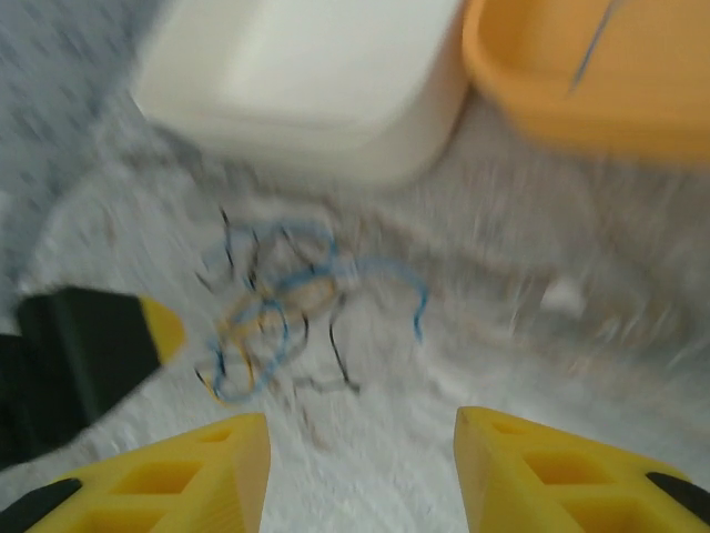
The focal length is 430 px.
1. How far should you strafe to line up with the orange tray @ x=635, y=100?
right by 4.5 in
2. up or down in the picture so the gripper points at the orange tray @ x=635, y=100
up
